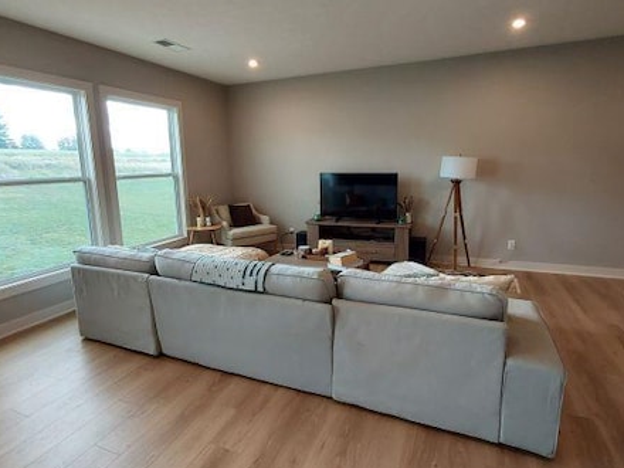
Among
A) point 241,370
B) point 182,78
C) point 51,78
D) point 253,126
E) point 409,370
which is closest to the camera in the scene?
point 409,370

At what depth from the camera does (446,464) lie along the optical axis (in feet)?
5.50

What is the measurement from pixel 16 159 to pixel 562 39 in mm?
5483

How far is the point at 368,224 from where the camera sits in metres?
4.61

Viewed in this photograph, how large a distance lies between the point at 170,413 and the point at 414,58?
443cm

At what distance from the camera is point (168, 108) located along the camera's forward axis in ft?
14.4

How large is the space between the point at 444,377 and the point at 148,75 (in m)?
4.37

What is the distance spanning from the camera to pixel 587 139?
395 cm

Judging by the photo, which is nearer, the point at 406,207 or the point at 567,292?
the point at 567,292

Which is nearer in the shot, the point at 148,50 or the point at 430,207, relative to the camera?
the point at 148,50

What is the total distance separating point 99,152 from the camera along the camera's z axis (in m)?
3.57

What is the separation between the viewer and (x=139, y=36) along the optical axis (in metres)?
3.18

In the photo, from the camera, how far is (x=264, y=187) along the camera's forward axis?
5588mm

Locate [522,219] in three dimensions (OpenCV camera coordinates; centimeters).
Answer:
(257, -20, 435)

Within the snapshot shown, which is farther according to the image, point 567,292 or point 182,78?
point 182,78

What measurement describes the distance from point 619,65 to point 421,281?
3839mm

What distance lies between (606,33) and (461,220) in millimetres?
2382

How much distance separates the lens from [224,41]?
11.1 feet

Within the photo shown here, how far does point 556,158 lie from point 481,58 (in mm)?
1471

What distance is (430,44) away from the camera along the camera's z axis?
3696 mm

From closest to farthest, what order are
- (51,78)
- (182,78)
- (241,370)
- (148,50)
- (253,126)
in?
(241,370)
(51,78)
(148,50)
(182,78)
(253,126)

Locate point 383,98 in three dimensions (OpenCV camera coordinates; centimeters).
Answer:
(96, -186, 466)

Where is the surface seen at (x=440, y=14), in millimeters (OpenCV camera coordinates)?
(1097, -1900, 2924)
